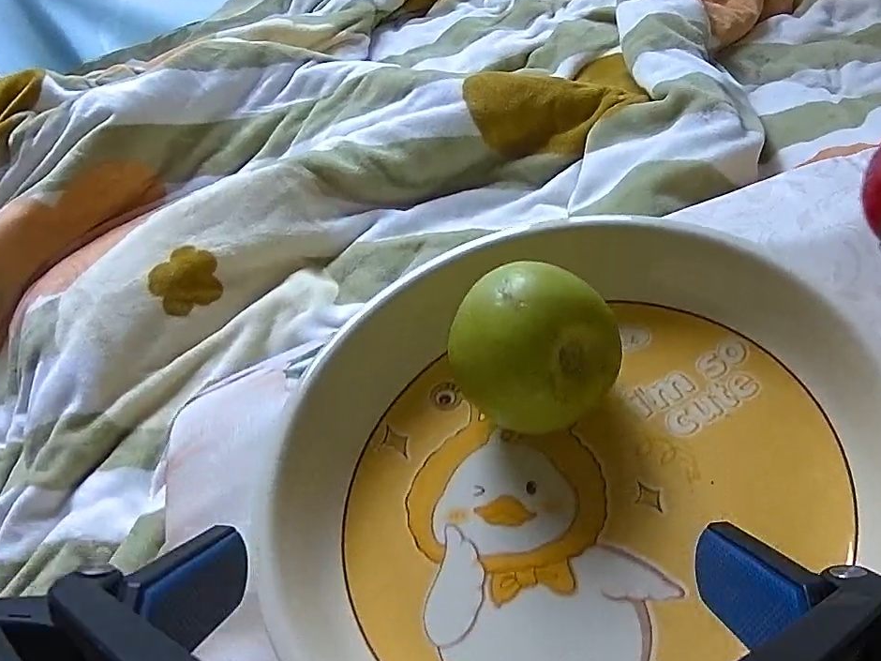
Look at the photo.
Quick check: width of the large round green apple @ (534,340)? Looks like 0.050 meters.
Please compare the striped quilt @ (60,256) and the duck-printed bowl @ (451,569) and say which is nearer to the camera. I'd say the duck-printed bowl.
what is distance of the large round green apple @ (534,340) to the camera About 0.194 meters.
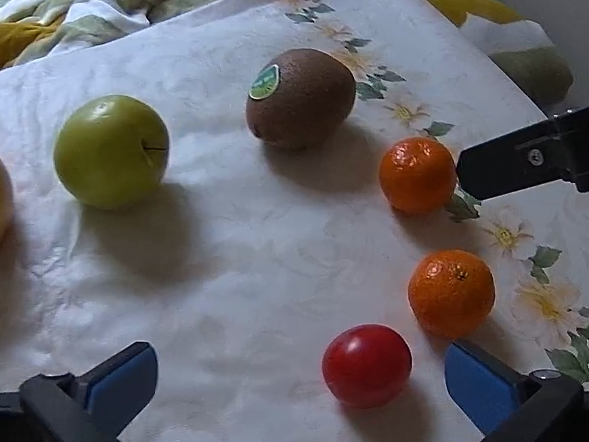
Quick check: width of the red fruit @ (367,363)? Looks like 0.032 meters.
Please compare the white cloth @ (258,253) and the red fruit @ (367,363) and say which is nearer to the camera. I'd say the red fruit.
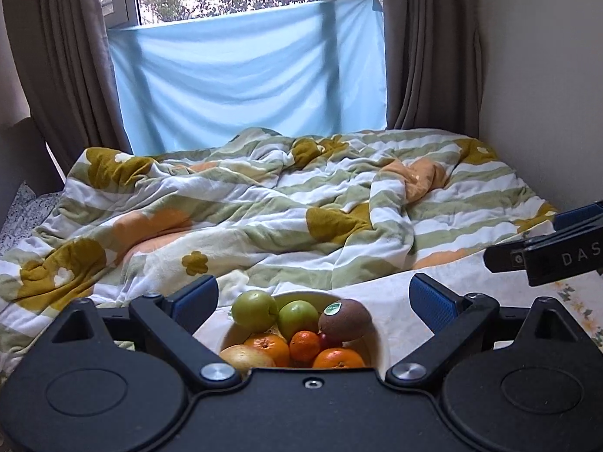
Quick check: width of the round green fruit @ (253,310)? Looks like 0.051 meters.
